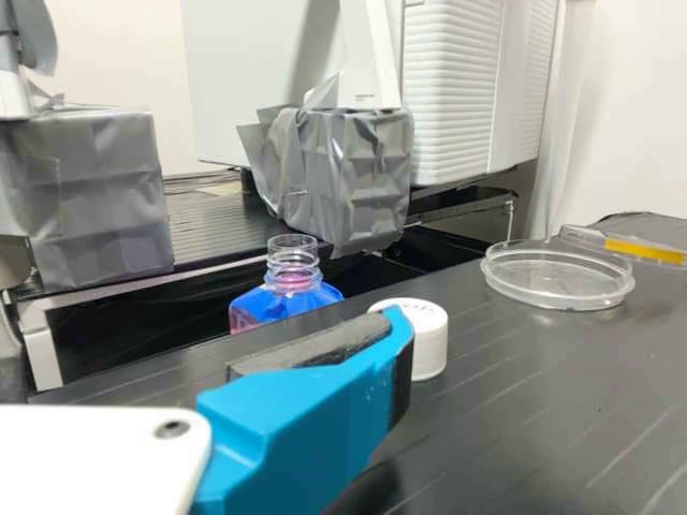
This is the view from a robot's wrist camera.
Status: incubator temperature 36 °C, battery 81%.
Prompt: I need the actual distance from the point at x=318, y=52 to the dish @ x=557, y=275, not the on-screen one. No need to be exact.
Response: approx. 327 mm

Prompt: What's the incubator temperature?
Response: The incubator temperature is 36 °C.

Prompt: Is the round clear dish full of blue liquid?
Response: No, the clear dish looks empty.

Prompt: i need the depth for the point at x=53, y=59
No need to be exact.
Response: approx. 256 mm

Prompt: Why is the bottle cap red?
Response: It's not red; it's white.

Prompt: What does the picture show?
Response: A blue and black gripper reaches over a dark bench with a white cap, an open bottle and a clear round dish, with grey-wrapped robot parts behind.

